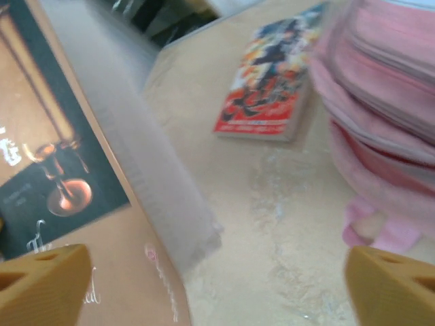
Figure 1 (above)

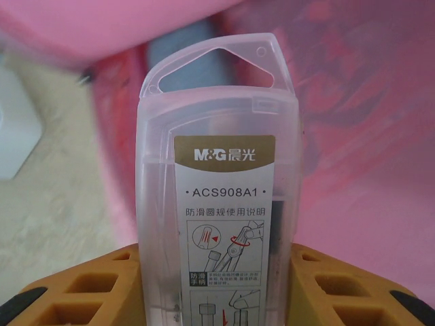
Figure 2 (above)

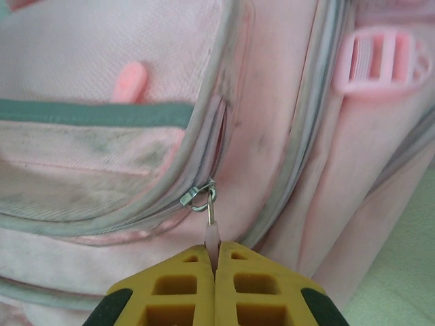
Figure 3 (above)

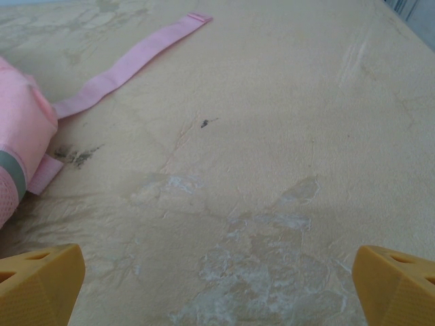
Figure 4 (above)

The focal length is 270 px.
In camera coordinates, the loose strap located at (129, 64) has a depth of 10 inches.
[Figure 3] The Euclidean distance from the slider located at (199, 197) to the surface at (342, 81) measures 3 inches.
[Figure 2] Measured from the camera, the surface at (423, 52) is 6 inches away.
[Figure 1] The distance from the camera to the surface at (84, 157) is 5 inches.
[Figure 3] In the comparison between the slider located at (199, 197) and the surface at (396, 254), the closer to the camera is the slider located at (199, 197).
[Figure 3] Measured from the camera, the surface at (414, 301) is 5 inches away.
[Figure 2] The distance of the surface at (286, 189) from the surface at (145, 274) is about 2 inches.
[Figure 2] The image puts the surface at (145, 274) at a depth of 3 inches.
